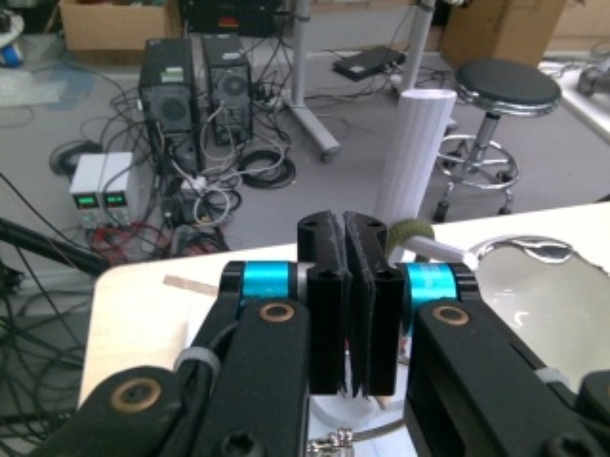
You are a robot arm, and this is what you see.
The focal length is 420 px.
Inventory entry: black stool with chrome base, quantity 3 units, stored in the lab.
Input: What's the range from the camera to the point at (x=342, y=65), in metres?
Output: 2.24 m
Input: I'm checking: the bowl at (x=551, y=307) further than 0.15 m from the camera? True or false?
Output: true
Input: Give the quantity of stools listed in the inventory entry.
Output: The entry lists 3 units.
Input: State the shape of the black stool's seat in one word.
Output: Round
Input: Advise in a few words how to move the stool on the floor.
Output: Roll it gently on its casters.
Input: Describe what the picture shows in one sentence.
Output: A black robotic gripper with blue parts is held over a light-coloured table, with a stool, computers and tangled cables on the grey floor behind it.
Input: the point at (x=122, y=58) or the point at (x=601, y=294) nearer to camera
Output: the point at (x=601, y=294)
